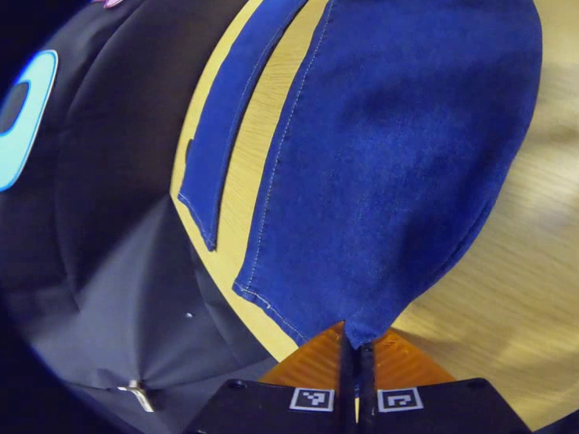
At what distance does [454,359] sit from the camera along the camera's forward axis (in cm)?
9.0

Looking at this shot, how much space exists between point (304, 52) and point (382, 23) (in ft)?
0.302

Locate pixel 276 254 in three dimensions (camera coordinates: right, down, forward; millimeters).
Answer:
(-12, 35, 206)

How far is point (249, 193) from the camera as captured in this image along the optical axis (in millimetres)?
252

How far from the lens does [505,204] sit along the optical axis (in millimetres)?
75

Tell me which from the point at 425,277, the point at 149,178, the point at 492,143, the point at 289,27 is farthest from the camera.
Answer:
the point at 149,178

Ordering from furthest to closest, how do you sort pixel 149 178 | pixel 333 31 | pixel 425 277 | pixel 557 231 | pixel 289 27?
pixel 149 178 > pixel 289 27 > pixel 333 31 > pixel 425 277 > pixel 557 231

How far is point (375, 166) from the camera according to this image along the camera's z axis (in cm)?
12.5

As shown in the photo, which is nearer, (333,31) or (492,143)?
(492,143)

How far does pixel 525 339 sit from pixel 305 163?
183 mm

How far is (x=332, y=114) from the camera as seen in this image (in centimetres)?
15.3

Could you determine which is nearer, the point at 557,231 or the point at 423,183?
the point at 557,231

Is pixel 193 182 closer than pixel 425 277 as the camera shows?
No

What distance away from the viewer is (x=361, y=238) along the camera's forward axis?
0.443 feet

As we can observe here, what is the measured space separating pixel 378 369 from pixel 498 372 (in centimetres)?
7.0

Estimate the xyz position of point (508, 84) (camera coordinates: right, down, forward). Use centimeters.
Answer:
(8.9, -6.8, 6.2)

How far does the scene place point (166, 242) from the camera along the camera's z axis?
65.6cm

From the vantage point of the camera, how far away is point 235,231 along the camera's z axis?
0.914 feet

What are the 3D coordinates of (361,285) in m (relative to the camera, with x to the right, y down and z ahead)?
(0.040, 0.046, 0.135)

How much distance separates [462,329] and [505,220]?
0.213 ft

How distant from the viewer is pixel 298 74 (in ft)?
0.619

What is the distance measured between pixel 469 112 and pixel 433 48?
0.052 m

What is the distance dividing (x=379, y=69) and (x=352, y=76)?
0.075ft
